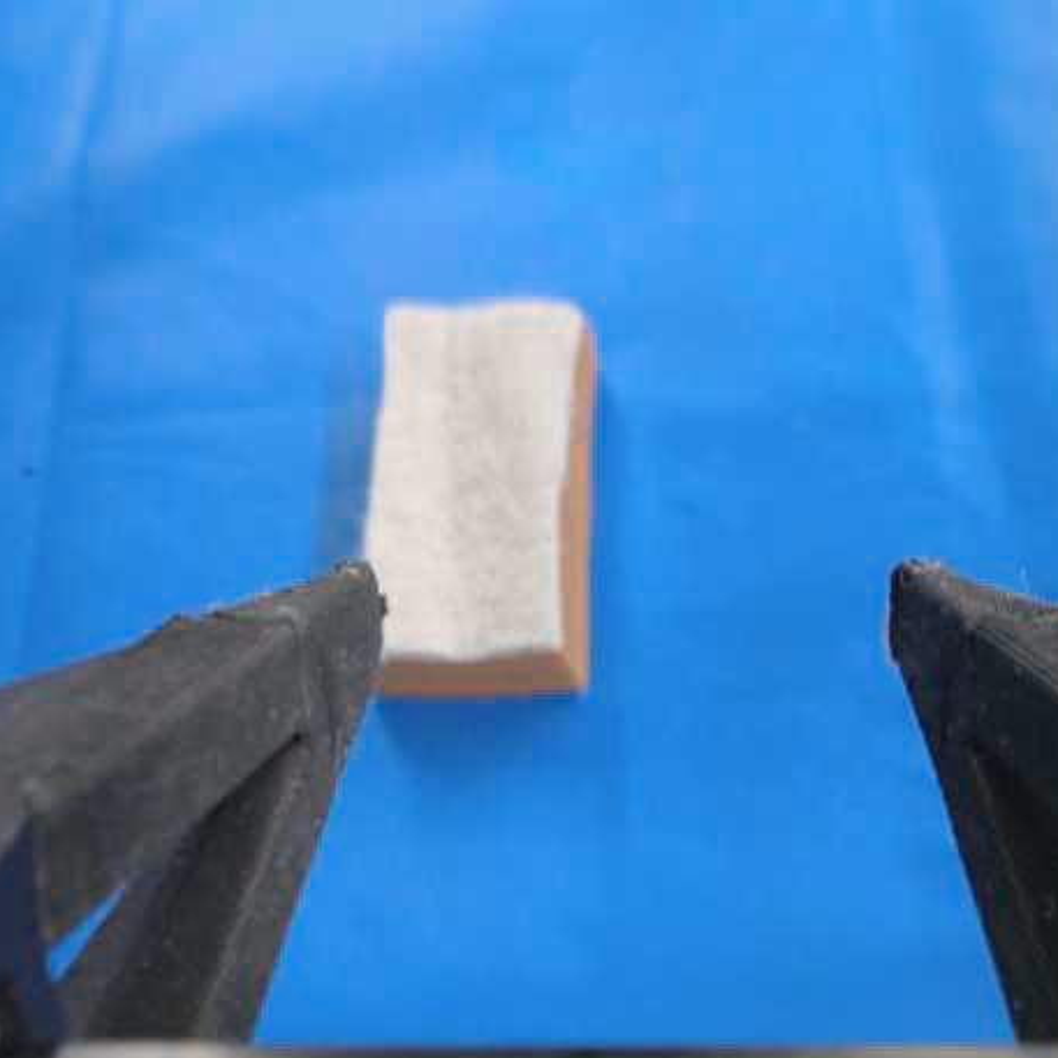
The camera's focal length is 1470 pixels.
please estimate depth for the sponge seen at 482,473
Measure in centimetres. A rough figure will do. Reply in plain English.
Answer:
The distance from the camera to the sponge seen at 482,473 is 39 centimetres.
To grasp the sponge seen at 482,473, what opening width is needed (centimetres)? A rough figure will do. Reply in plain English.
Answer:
The sponge seen at 482,473 has a width of 6 centimetres.
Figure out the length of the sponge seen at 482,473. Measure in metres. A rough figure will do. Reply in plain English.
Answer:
The length of the sponge seen at 482,473 is about 0.11 metres.
